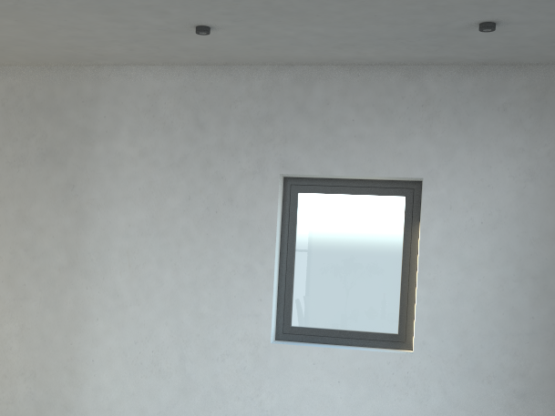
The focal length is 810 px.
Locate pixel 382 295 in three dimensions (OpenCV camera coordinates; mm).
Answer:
(684, 575, 5348)

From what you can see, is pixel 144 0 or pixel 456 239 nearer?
pixel 144 0

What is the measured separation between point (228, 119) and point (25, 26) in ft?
4.67

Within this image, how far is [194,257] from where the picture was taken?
17.5 feet

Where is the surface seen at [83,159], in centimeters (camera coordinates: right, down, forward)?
(-133, -33, 548)

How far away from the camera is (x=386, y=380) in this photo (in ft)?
16.7

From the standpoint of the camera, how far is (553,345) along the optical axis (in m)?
4.97

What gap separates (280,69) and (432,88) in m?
0.96

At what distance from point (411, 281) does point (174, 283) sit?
5.08ft

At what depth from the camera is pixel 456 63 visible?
5111 mm

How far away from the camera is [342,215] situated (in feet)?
17.8

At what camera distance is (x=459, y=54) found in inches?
192

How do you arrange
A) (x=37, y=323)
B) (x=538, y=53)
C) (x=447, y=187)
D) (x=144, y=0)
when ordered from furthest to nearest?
(x=37, y=323) → (x=447, y=187) → (x=538, y=53) → (x=144, y=0)

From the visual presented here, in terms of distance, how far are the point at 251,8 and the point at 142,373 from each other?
2547 mm

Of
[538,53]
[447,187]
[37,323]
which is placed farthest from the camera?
[37,323]

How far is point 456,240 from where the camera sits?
509cm

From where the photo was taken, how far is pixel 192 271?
5.32 meters

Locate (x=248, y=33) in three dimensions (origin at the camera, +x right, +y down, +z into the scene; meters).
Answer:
(-0.17, -0.97, 4.57)

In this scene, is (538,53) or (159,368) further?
(159,368)

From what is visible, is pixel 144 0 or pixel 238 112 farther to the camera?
pixel 238 112

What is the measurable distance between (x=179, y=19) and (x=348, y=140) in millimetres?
1433

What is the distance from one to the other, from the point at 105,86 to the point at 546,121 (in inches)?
111

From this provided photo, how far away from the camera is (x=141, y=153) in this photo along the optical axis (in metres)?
5.42
